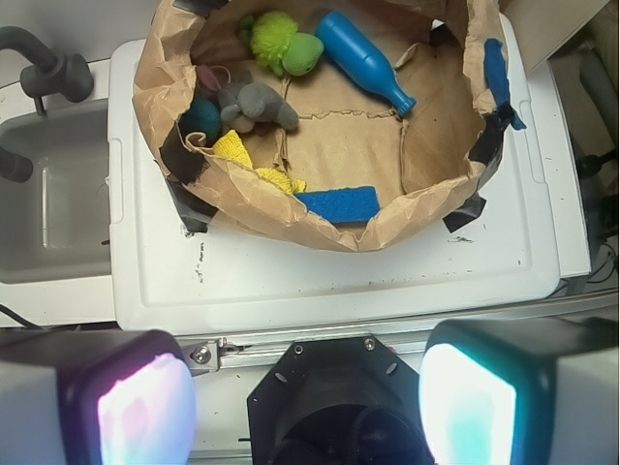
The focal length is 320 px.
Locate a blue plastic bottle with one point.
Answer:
(363,59)

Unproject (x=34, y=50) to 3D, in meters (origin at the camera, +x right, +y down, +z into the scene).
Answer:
(-0.235, -0.168, 0.258)

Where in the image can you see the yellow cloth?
(236,151)

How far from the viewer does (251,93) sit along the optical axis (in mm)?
245

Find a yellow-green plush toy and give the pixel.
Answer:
(281, 44)

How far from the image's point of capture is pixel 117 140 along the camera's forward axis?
0.30 metres

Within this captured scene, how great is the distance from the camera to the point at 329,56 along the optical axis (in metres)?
0.29

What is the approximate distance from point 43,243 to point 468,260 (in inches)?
18.40

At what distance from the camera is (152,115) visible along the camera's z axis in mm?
184

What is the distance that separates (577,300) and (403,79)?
26.2 centimetres

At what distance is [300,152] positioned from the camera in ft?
0.95

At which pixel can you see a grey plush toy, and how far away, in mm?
[254,102], 240 mm

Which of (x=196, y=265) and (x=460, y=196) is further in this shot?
(x=196, y=265)

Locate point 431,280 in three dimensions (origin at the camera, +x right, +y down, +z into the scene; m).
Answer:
(0.121, 0.038, 0.280)

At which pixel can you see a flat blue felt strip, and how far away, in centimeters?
(338, 203), 26.5 centimeters

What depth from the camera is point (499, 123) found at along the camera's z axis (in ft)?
0.55

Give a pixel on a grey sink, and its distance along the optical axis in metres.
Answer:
(49, 203), 0.377 metres

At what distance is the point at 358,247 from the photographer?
15.8 cm

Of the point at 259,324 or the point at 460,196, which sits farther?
the point at 259,324

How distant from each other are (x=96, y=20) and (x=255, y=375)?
0.37m

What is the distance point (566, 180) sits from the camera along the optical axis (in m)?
0.28

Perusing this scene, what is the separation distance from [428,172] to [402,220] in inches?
5.34
